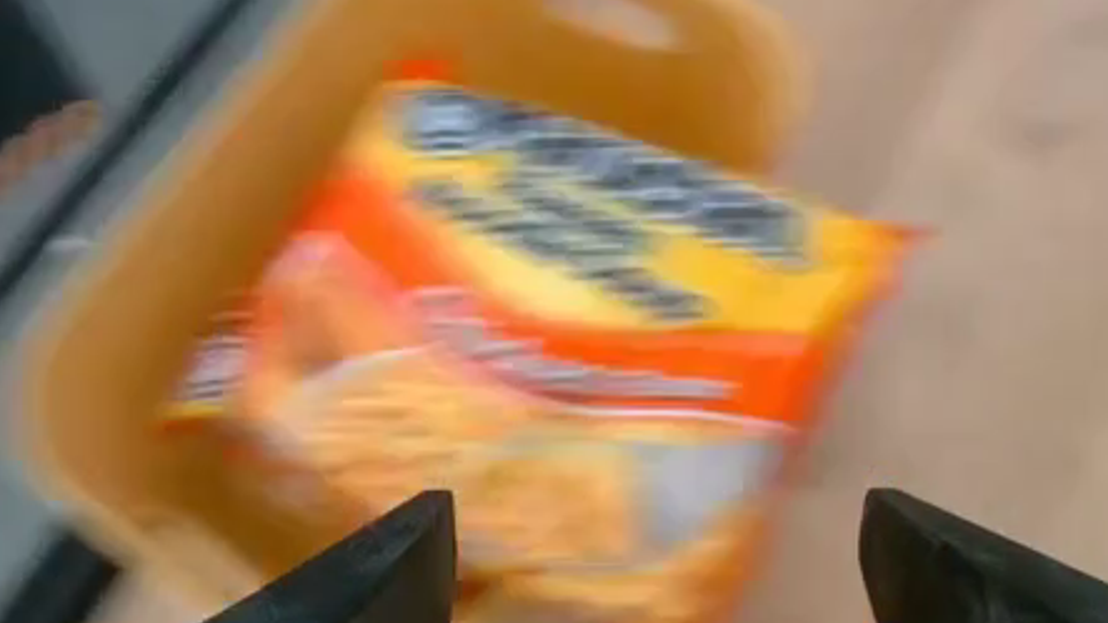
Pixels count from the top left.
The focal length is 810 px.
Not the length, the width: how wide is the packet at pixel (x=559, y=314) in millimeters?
119
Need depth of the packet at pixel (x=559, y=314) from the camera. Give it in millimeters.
171
